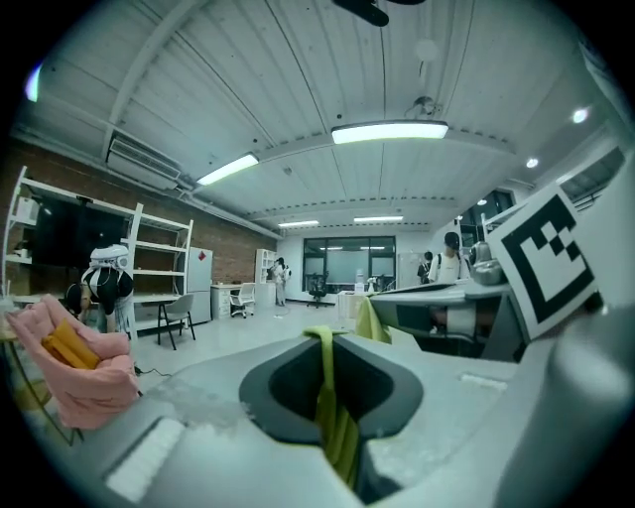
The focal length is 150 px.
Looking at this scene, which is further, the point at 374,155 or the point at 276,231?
the point at 276,231

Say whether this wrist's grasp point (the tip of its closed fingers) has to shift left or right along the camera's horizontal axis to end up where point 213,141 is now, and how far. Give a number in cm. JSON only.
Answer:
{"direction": "left", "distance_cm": 148.9}

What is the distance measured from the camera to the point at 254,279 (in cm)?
466.2

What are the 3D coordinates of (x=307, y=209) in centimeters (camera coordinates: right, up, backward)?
(-39.1, 123.4, -360.0)

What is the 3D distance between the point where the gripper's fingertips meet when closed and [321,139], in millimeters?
2094

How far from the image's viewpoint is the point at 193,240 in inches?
107.74

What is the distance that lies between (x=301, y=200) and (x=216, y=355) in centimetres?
334.3

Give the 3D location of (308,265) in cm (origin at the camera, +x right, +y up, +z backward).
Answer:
(-52.2, -21.7, -526.4)

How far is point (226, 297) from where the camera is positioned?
3.056 metres

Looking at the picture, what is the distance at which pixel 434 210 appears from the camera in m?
3.300

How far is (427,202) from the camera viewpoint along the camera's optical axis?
281.7 centimetres

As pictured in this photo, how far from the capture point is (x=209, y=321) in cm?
253.3

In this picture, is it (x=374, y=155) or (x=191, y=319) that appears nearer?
(x=374, y=155)

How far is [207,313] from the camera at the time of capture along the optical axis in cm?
250.3

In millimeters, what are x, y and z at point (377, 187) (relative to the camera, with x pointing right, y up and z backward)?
(1063, 1411, -2650)

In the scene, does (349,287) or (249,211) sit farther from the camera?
(349,287)

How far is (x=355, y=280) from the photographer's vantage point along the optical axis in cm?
485.8

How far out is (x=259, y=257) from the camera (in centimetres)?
467.6

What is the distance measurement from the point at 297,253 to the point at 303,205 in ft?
6.973

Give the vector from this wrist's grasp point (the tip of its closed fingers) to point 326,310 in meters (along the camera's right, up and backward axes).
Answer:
(0.117, -1.501, -4.327)

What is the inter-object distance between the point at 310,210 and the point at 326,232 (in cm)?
168.9

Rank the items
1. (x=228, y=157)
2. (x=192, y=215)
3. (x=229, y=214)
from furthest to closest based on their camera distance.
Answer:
(x=229, y=214) > (x=192, y=215) > (x=228, y=157)

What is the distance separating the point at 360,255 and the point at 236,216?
12.691 ft

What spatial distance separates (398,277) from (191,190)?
18.634 ft

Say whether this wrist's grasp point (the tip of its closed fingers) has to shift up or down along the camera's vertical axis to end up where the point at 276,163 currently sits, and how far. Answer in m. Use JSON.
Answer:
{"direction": "up", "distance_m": 1.587}

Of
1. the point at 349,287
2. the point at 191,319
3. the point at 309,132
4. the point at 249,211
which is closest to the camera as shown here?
the point at 309,132

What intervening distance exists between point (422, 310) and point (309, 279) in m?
5.152
